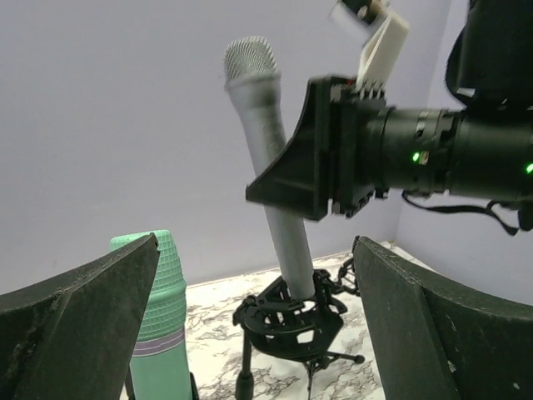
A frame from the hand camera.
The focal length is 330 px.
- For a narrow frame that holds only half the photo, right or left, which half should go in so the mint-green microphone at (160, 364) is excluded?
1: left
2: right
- 2
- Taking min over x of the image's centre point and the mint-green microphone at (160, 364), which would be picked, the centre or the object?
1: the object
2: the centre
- 1
